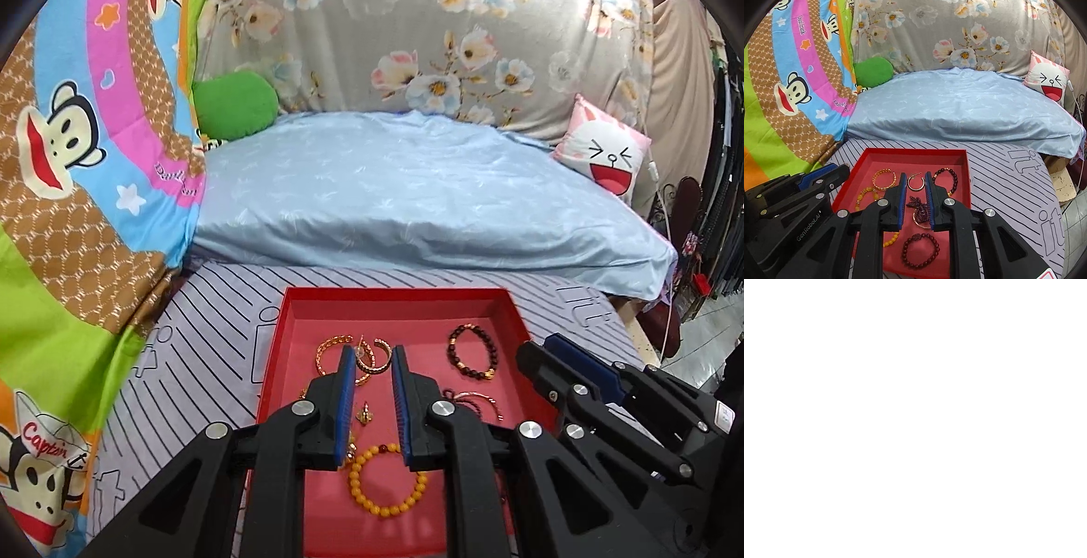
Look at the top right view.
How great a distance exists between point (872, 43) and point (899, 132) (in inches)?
38.91

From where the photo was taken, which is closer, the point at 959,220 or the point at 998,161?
the point at 959,220

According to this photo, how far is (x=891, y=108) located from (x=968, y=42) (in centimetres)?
85.2

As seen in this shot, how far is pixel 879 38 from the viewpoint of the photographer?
0.833m

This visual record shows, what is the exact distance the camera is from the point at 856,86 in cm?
76.4

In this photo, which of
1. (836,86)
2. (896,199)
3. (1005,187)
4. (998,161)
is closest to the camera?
(896,199)

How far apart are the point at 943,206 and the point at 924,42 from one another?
1.135 m

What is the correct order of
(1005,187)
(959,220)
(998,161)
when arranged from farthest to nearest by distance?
(998,161) → (1005,187) → (959,220)

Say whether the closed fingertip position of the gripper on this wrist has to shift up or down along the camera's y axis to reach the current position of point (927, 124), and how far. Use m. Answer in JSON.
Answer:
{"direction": "up", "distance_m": 0.100}

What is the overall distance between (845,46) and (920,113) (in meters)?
0.801

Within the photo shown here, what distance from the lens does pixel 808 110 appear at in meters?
0.396

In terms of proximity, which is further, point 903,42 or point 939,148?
point 903,42

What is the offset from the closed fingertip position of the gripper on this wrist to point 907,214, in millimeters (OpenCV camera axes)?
(-17, 93, 93)

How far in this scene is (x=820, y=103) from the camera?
464mm

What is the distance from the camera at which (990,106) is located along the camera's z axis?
441 mm

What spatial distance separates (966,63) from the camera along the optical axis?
906 millimetres

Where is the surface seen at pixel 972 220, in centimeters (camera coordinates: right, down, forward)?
(3.4, 4.5, 6.5)

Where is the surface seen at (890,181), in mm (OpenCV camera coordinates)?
(-57, 83, 288)

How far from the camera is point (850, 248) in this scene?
5.1 cm

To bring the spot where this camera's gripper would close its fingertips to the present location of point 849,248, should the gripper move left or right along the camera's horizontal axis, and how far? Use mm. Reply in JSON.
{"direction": "left", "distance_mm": 38}

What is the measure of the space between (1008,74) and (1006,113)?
766 mm

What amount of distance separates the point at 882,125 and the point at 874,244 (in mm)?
447

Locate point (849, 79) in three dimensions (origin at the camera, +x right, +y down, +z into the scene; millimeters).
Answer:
(-428, -419, 705)

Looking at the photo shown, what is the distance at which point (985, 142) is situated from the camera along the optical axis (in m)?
0.395

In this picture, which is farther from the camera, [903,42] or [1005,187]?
[903,42]

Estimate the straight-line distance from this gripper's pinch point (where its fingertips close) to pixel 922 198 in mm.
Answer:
135

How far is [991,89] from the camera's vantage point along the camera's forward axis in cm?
59.9
